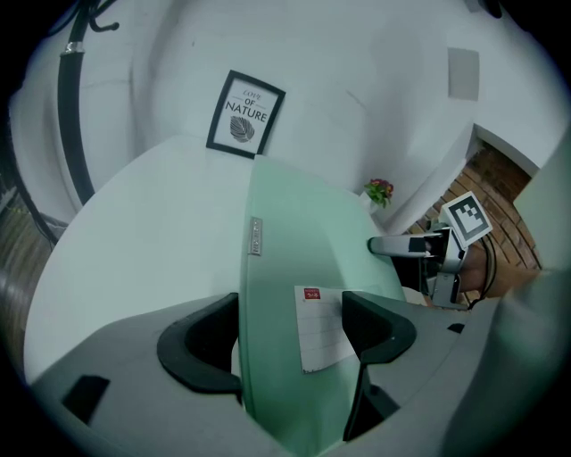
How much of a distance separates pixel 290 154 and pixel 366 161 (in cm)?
30.2

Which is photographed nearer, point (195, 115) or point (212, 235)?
point (212, 235)

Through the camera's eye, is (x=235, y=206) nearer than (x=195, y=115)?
Yes

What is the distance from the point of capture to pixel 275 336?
0.07 metres

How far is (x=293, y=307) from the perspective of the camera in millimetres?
88

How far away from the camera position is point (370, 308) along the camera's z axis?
6.3 cm

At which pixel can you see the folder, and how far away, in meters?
[294,251], 0.110 meters

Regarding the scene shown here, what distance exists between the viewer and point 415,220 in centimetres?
55.5

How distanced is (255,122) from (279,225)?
0.34 metres

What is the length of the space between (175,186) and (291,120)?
34.3 cm

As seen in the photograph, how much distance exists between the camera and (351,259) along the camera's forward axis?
0.427 ft

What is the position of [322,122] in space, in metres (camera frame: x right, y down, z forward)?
(0.102, -0.317, 0.344)

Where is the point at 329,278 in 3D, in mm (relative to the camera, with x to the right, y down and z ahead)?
(35, 45, 110)

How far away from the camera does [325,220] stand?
0.14 m

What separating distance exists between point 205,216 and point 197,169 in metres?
0.13

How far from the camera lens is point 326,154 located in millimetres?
423

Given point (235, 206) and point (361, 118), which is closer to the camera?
point (235, 206)

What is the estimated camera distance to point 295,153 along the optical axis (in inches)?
15.92
